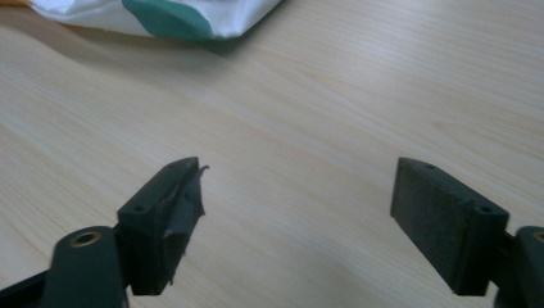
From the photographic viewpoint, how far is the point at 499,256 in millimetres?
67

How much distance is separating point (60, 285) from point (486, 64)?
0.953 feet

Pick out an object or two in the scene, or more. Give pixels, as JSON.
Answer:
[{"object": "bag", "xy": [166, 19]}]

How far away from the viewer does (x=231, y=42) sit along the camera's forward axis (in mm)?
243

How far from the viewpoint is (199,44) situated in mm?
243

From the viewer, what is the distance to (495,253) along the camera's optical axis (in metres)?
0.07

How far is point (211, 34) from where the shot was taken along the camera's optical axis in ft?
0.71

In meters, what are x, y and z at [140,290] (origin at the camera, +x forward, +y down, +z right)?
(0.070, 0.034, -0.033)

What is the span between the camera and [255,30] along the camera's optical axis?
25.1 centimetres

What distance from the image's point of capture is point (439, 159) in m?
0.18

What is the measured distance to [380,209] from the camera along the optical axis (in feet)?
0.54

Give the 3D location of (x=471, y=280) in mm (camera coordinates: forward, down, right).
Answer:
(71, 32, 51)
